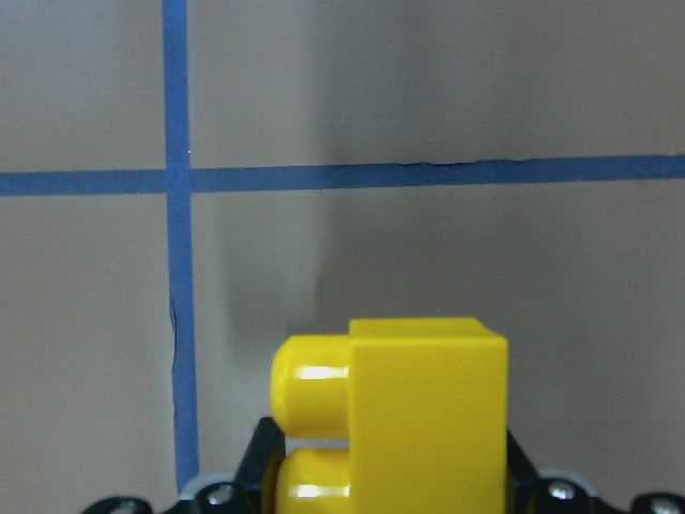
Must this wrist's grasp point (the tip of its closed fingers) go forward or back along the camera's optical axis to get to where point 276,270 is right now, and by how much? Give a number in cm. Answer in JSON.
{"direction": "forward", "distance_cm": 5.1}

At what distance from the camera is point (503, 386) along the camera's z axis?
118mm

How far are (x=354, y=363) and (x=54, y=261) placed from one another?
16.0 cm

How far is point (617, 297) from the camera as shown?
0.209m

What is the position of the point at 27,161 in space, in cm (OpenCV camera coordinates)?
(-13.6, -4.2, 21.2)

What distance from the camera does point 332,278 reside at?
0.693ft

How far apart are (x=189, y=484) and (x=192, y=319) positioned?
71 millimetres

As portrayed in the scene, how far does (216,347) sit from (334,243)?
6.7 centimetres

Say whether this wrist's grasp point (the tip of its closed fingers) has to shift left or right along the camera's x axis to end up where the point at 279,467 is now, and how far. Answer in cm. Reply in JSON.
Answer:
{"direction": "left", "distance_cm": 3.0}

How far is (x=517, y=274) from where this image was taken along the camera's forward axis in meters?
0.210

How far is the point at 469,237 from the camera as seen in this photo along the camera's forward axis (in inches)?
8.25

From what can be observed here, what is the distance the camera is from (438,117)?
20.9 cm

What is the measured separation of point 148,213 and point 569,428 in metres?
0.202

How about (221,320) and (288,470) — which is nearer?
(288,470)

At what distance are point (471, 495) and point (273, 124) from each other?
0.158 m

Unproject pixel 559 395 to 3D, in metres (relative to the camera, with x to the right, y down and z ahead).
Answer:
(0.091, 0.058, 0.211)

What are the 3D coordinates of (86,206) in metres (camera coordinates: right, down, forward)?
(-0.111, -0.023, 0.212)

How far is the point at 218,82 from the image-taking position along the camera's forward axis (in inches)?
8.29

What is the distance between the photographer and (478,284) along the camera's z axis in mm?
210

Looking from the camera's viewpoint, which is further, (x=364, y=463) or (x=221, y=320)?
(x=221, y=320)

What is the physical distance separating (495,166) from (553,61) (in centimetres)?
5.0

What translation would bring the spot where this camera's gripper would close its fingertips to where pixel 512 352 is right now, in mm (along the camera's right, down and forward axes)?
(58, -18, 50)

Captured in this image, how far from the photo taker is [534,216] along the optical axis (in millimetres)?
209

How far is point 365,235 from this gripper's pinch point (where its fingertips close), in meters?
0.084
